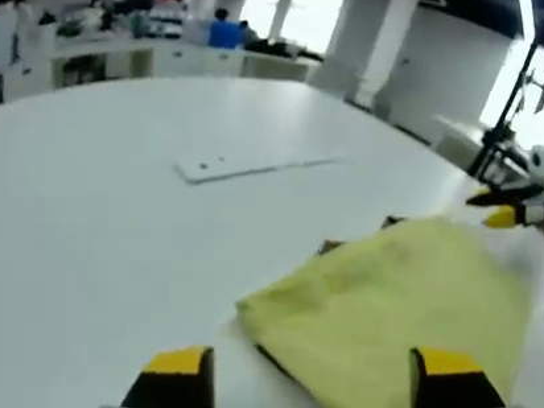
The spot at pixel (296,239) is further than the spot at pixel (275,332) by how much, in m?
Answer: 0.099 m
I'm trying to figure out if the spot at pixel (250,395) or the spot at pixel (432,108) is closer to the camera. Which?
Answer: the spot at pixel (250,395)
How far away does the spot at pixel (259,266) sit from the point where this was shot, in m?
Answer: 0.227 m
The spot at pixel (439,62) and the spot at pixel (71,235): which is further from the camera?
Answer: the spot at pixel (439,62)
